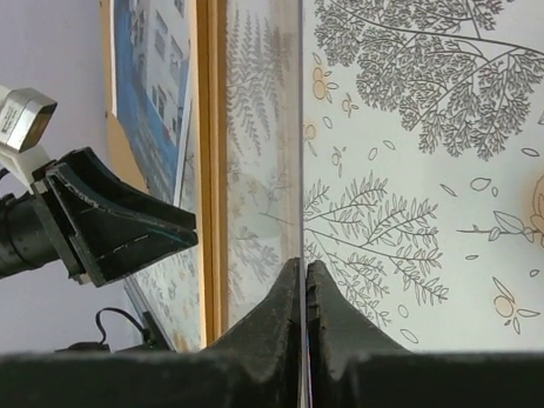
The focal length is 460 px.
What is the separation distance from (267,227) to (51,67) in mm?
659

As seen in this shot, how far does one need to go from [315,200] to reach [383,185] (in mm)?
60

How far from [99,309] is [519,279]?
0.950 m

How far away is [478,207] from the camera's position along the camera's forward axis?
16.0 centimetres

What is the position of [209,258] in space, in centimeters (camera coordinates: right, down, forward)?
(-5.3, 4.7, 40.1)

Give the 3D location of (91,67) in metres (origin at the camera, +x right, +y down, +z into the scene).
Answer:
(-0.314, -0.237, 0.834)

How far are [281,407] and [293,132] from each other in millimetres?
229

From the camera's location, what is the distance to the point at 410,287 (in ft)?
0.649

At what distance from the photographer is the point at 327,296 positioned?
107 mm

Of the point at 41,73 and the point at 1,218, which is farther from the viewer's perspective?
the point at 41,73

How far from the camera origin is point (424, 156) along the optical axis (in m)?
0.180

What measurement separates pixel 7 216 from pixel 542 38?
38.8cm

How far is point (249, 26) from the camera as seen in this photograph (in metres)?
0.298

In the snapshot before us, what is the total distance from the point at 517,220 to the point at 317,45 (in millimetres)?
137

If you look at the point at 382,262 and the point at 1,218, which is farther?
the point at 1,218

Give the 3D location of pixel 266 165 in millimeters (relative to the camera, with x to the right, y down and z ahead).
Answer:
(-3, -25, 306)

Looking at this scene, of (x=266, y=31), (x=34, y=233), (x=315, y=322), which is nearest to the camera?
(x=315, y=322)

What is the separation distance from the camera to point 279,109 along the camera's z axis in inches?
10.99

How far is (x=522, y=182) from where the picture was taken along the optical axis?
0.143 metres

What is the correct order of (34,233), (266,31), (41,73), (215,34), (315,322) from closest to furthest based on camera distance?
(315,322) < (266,31) < (215,34) < (34,233) < (41,73)

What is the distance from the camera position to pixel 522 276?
0.483 ft

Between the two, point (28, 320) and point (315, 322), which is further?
point (28, 320)

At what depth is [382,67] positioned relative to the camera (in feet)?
0.640
